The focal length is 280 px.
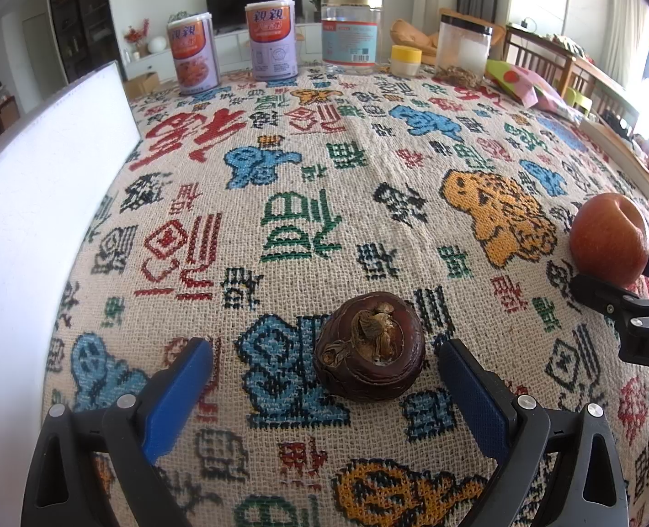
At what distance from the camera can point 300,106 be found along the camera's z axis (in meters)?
0.259

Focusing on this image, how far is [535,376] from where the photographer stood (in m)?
0.099

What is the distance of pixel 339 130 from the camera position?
0.222 m

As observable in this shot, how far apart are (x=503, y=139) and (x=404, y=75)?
198 millimetres

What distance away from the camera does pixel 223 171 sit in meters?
0.189

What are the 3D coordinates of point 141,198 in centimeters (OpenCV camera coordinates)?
(-13.8, -4.9, 17.7)

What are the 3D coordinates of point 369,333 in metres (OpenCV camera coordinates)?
(0.016, 0.024, 0.095)

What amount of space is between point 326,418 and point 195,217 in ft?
0.447

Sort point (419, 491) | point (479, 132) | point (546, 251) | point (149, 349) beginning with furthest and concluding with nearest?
1. point (479, 132)
2. point (546, 251)
3. point (149, 349)
4. point (419, 491)

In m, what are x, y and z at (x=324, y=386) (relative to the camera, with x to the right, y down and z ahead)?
(0.000, 0.045, 0.097)

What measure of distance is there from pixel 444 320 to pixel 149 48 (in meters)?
3.100

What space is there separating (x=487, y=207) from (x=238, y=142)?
0.201 metres

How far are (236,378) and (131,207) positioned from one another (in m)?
0.154

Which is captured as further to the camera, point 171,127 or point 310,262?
point 171,127

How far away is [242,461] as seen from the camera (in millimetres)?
85

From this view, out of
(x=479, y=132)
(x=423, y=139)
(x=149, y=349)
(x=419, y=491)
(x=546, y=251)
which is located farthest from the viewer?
(x=479, y=132)

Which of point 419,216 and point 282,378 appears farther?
point 419,216

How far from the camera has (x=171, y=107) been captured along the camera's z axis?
29.3cm

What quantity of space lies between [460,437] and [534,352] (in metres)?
0.058

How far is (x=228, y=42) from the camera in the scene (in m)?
1.820

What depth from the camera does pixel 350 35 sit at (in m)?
0.284

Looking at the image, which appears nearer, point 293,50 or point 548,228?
point 548,228

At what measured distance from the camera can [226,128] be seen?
0.236 metres
